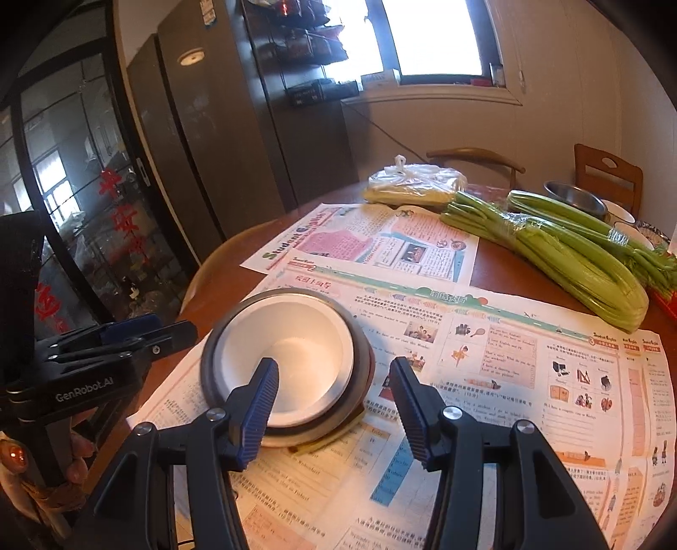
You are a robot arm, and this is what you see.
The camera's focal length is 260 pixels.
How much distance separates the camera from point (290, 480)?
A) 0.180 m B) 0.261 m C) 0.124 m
A
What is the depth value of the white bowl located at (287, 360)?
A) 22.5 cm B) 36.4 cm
A
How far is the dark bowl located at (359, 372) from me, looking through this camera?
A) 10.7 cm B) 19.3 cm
B
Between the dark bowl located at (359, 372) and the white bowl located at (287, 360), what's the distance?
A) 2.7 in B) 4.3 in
A
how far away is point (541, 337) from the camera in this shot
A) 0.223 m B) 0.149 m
A
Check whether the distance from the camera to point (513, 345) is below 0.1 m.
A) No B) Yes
A
